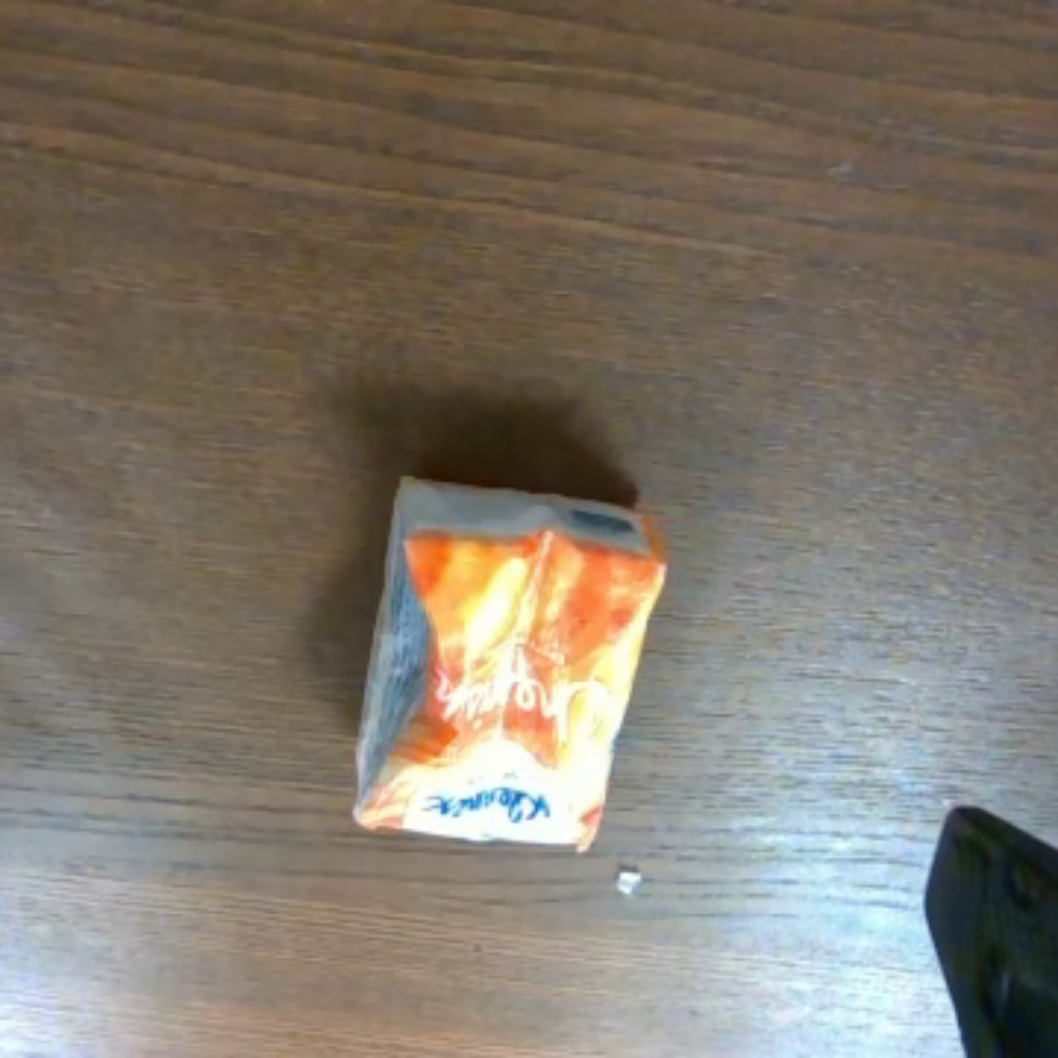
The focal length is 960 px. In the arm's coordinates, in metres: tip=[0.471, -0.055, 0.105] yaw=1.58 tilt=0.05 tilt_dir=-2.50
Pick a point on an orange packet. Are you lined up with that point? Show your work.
Orange packet: at (527, 574)
Where the gripper would land: (479, 525)
Offset right in the image: about 0.009 m
Offset up in the image: about -0.009 m
Image right, in the arm's axes = (cos(yaw), sin(yaw)) = (cos(1.58), sin(1.58)) = (-0.009, 1.000)
Image up, in the arm's axes = (-sin(yaw), cos(yaw)) = (-1.000, -0.009)
Move = offset right * image right + offset up * image up = 0.009 * (-0.009, 1.000) + (-0.009) * (-1.000, -0.009) = (0.009, 0.009) m
Goal = tip + move = (0.471, -0.055) + (0.009, 0.009) = (0.480, -0.046) m
Length of the move = sqrt(0.009^2 + 0.009^2) = 0.013 m
Lined up (within 0.02 m)? 0.013 < 0.02, so yes
